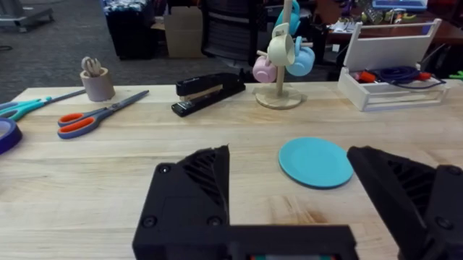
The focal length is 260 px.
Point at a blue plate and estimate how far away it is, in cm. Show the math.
Pixel: (314, 162)
Endpoints: (280, 150), (351, 174)
Span in pixels = sqrt((351 - 280)**2 + (174 - 150)**2) = 75 px
True span ~ 11.2 cm
Distance from the camera = focal length * true span / span in pixels = 260 * 11.2 / 75 = 38.8 cm
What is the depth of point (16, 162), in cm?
43.8
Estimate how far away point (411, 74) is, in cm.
56.3
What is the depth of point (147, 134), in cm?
49.5
